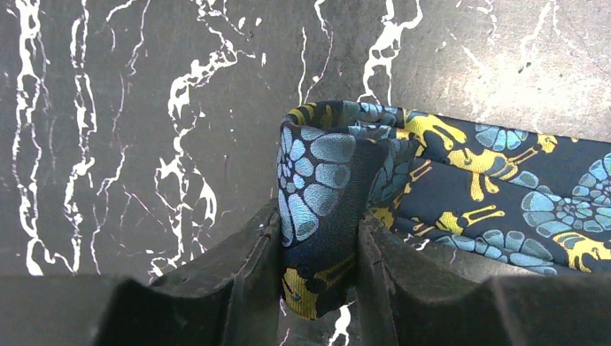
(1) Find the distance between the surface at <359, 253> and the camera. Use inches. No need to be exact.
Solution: 5 inches
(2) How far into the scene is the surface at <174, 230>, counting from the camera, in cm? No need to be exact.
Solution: 27 centimetres
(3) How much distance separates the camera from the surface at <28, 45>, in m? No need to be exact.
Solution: 0.31 metres
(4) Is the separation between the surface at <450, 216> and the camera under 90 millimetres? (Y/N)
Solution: N
